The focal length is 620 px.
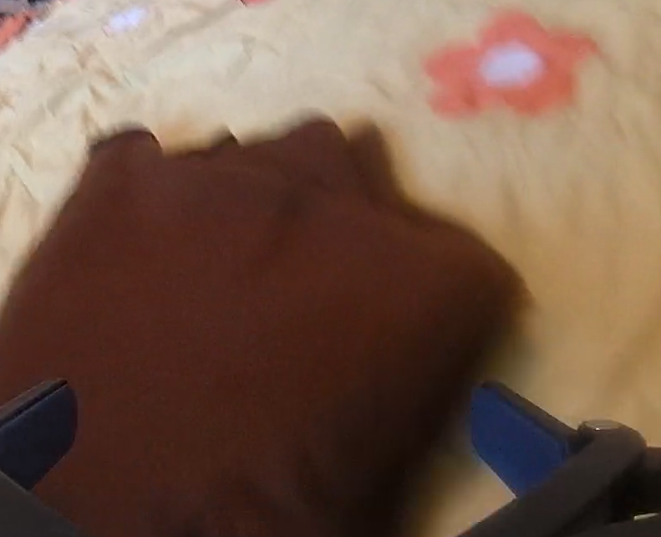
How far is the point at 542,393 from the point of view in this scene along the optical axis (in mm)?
196

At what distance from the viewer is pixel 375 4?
0.420m

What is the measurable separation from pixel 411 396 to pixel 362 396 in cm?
1.5

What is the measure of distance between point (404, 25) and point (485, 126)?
13.0 cm

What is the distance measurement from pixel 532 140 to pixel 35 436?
244mm

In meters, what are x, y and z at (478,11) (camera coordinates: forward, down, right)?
(0.366, -0.162, 0.097)

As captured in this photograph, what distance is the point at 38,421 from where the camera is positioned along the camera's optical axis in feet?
0.343

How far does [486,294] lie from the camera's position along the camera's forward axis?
0.204 meters

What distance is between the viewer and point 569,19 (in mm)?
325

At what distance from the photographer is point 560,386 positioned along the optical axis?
7.66 inches

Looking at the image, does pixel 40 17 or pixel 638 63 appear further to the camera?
pixel 40 17

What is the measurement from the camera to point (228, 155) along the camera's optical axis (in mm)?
328

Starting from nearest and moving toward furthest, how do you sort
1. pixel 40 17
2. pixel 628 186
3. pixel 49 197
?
pixel 628 186, pixel 49 197, pixel 40 17

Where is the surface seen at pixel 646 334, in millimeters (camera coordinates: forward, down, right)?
(193, 23, 108)

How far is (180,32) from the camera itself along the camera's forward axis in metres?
0.507

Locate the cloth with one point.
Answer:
[235, 315]

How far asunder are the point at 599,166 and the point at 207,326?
175 mm

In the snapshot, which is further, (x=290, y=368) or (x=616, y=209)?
(x=616, y=209)
